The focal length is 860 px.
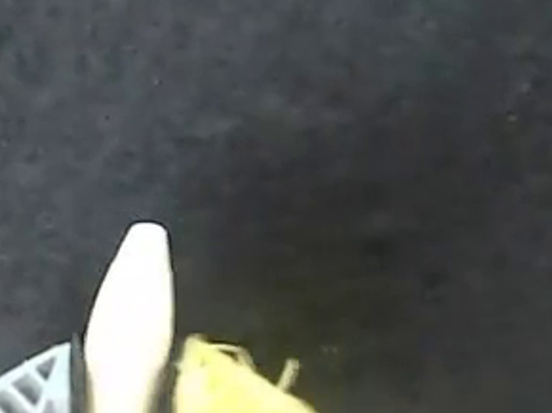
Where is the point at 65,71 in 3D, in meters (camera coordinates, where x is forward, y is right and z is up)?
(0.102, -0.025, 0.016)

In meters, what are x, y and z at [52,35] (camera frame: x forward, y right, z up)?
(0.099, -0.026, 0.020)

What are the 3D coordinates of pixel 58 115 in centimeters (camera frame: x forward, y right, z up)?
(10.4, -2.7, 1.1)

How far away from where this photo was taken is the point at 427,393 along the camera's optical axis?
131mm

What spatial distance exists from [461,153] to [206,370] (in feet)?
0.143

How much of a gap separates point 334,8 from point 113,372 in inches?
2.19

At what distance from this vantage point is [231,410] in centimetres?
10.9

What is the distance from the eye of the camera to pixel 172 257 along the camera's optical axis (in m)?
0.115

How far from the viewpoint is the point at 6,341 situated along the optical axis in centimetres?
11.7

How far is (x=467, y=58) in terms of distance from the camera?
10.9 centimetres

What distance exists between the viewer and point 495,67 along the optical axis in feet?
0.361

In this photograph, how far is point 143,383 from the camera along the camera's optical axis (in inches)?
4.63

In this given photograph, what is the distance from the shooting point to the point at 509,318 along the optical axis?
5.00 inches

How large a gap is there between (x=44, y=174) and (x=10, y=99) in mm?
11

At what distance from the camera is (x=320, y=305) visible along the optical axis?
0.400ft

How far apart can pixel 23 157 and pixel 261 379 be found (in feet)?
0.145

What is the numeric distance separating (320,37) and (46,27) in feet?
0.107
